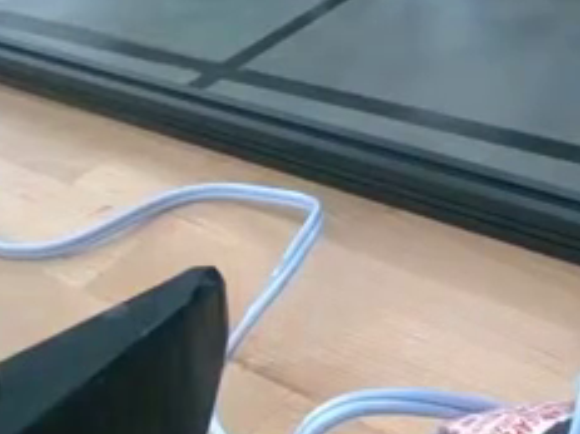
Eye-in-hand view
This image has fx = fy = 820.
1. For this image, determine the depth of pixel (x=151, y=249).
Around 34.9 centimeters
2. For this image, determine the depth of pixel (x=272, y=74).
Around 225.4 centimeters
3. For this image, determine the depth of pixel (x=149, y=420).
Around 9.4 centimeters
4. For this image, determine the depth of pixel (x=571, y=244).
Around 29.3 centimeters
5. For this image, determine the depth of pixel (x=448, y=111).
Around 195.0 centimeters
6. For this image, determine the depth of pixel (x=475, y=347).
Around 26.6 centimeters
